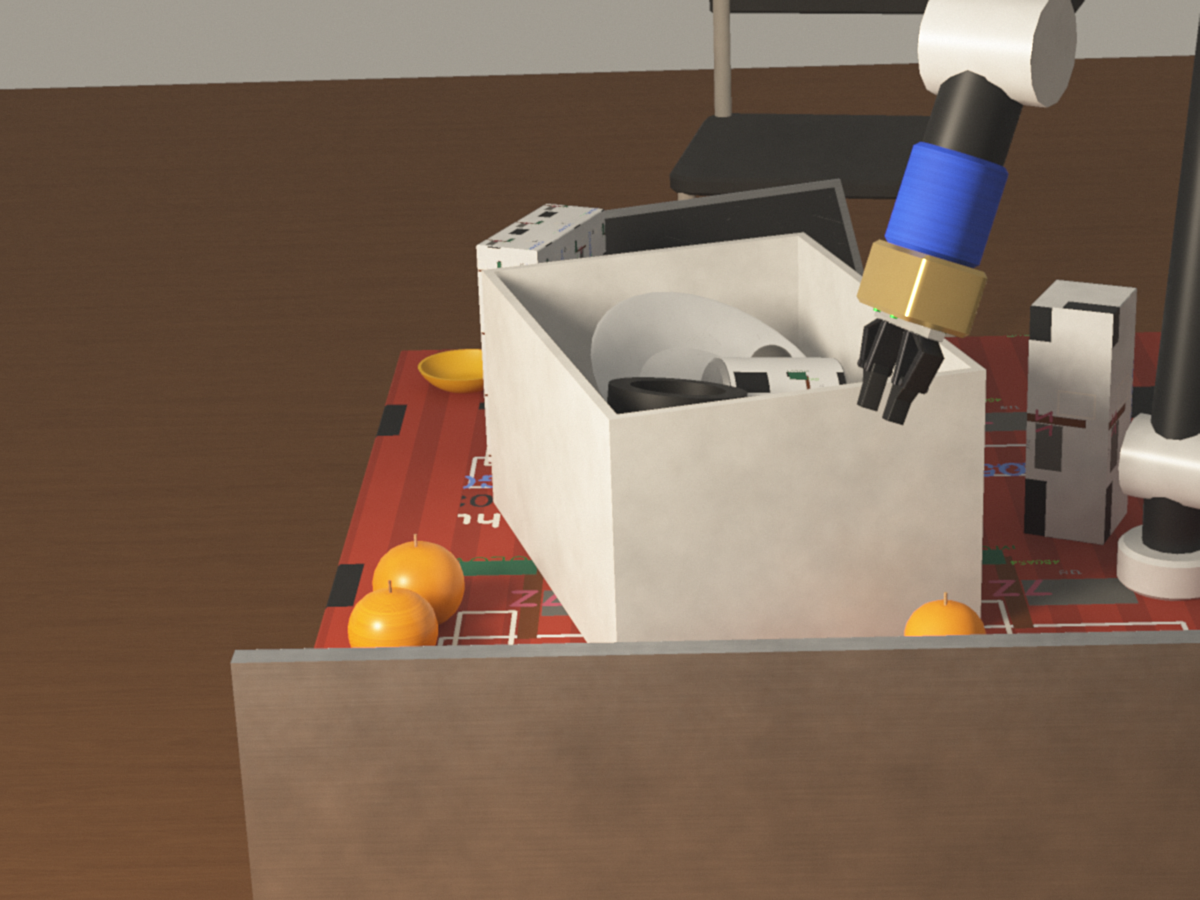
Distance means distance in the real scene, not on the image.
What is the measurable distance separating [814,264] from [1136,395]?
1.427 feet

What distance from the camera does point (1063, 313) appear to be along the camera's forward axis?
6.930 ft

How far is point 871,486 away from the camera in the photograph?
1.948 meters

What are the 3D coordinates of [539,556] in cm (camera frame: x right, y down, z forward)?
(-5.1, 9.0, 215.3)

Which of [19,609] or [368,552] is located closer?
[368,552]

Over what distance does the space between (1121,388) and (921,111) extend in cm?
408.8

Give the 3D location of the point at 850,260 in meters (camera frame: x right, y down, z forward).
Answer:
(0.260, -0.197, 2.642)

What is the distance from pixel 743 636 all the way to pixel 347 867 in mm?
372

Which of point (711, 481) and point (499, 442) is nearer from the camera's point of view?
point (711, 481)

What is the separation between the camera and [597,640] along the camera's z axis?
78.39 inches

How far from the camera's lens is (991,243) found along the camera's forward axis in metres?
5.112

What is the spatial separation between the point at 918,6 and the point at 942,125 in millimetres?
2672

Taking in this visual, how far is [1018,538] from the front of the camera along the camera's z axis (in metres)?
2.189

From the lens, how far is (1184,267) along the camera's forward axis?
6.590 ft

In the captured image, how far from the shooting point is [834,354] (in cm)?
223.9

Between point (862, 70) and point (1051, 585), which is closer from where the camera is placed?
point (1051, 585)

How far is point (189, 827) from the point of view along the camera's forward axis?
301.1cm
